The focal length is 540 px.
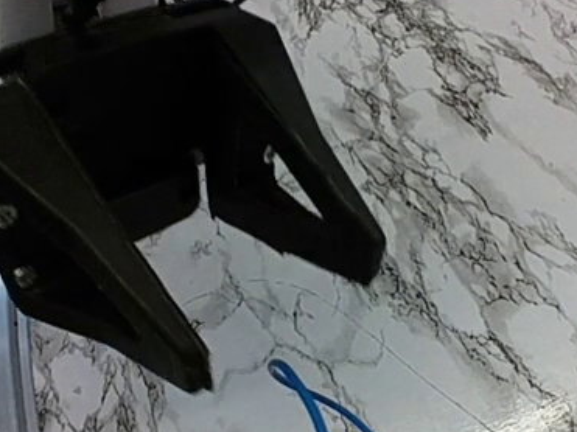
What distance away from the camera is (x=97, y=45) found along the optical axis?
130mm

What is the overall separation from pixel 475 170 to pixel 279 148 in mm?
290

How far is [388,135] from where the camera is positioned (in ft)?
1.372

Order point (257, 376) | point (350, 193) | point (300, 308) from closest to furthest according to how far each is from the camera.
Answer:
point (350, 193), point (257, 376), point (300, 308)

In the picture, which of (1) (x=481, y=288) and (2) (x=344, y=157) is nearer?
(1) (x=481, y=288)

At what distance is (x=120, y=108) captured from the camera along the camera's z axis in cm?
14.1

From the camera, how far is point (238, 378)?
0.328 m

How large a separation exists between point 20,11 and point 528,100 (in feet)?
1.338

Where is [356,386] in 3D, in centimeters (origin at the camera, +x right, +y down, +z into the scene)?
(4.1, 10.4, 31.5)

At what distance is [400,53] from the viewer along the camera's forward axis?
0.471 m

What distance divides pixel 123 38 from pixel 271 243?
0.239 ft

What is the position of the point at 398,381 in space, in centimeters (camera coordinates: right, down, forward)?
(6.7, 10.1, 31.3)

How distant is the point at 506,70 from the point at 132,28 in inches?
15.56

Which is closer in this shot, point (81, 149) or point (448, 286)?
point (81, 149)

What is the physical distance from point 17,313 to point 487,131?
0.399m

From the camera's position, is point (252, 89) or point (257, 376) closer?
point (252, 89)

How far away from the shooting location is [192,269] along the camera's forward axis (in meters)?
0.377

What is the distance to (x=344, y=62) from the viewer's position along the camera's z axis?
0.473 meters

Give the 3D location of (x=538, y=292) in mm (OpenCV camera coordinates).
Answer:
(166, 51, 328)

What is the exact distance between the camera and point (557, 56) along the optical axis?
1.468 ft

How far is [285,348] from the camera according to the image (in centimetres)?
33.5

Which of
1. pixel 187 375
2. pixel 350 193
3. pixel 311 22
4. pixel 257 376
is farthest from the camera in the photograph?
pixel 311 22

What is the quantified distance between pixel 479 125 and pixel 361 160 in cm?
10.4
